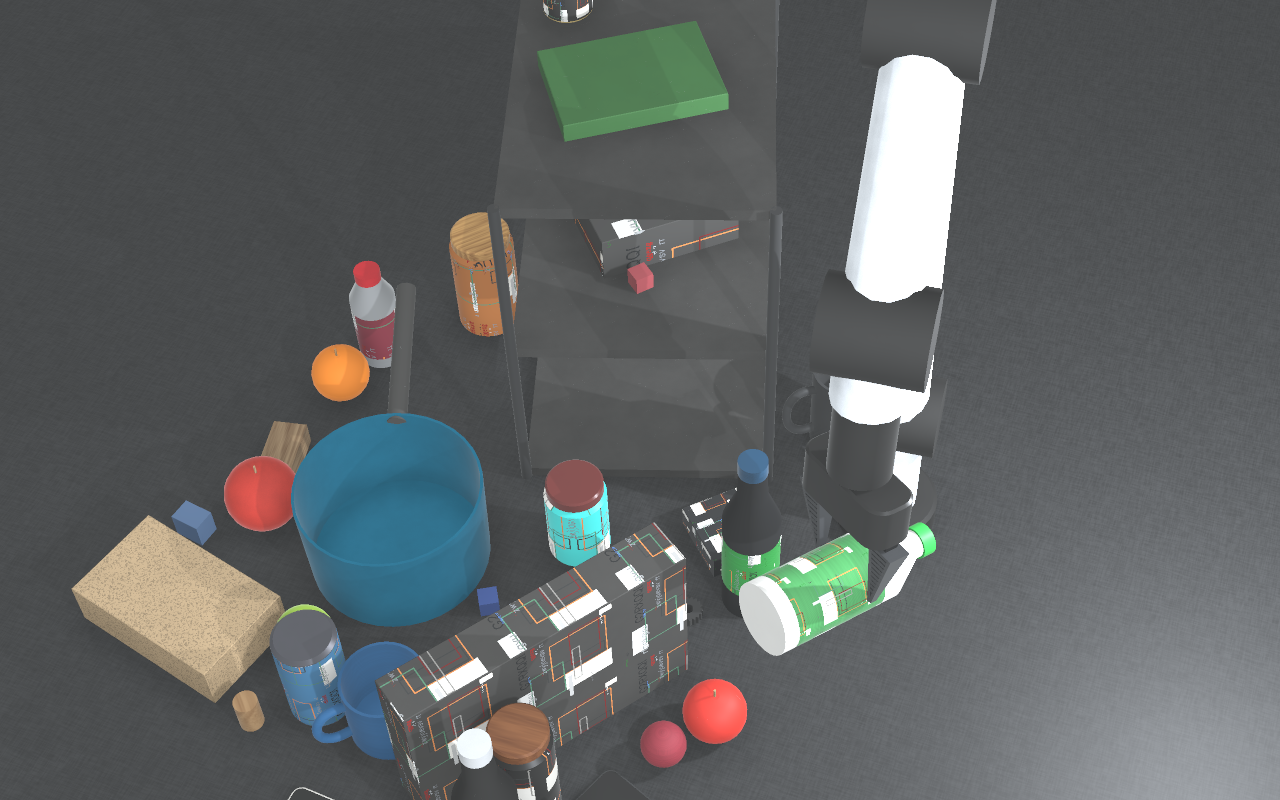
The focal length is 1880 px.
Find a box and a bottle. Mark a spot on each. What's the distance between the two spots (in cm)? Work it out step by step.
Box: at (544, 659), depth ≈ 174.8 cm
Bottle: at (749, 529), depth ≈ 185.5 cm
Difference in the image plane ≈ 22.8 cm
Depth difference = 185.5 − 174.8 = 10.7 cm
Total distance = √(difference in the image plane² + depth difference²) = √(22.8² + 10.7²) = 25.2 cm
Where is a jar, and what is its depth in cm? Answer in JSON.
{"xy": [480, 274], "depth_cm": 214.6}
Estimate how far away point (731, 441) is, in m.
2.105
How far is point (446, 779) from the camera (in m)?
1.788
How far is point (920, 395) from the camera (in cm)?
184.2
